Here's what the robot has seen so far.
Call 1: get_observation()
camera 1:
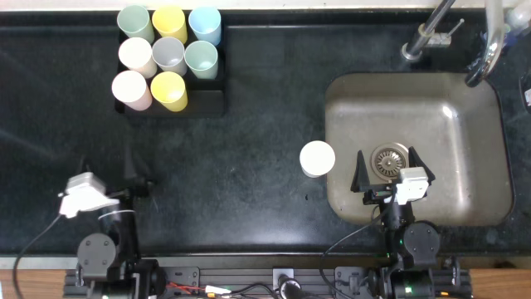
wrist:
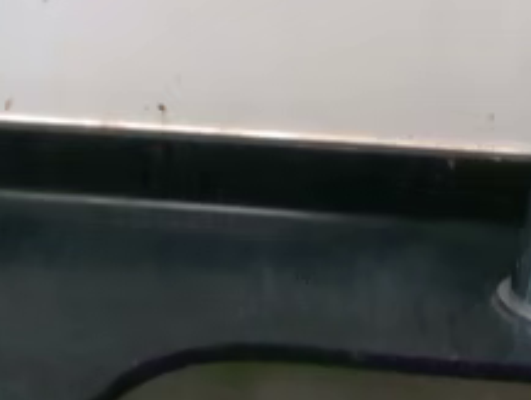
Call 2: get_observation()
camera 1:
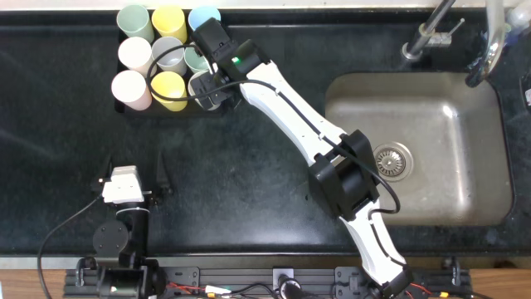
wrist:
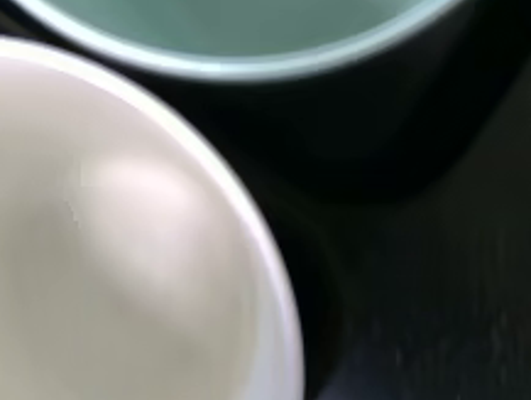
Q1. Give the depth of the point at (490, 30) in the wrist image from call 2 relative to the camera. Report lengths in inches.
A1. 6.5 inches

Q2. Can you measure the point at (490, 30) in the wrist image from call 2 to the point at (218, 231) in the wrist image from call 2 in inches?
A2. 2.7 inches

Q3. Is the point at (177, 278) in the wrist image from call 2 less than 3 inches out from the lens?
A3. no

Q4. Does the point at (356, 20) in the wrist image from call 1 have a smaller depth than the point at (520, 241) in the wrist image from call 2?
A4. no

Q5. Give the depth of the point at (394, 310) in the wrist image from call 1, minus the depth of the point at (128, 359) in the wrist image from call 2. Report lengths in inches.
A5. 9.7 inches

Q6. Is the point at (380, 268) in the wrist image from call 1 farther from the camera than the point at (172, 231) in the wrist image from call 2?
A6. yes

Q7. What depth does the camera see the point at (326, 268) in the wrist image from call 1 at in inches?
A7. 17.5 inches

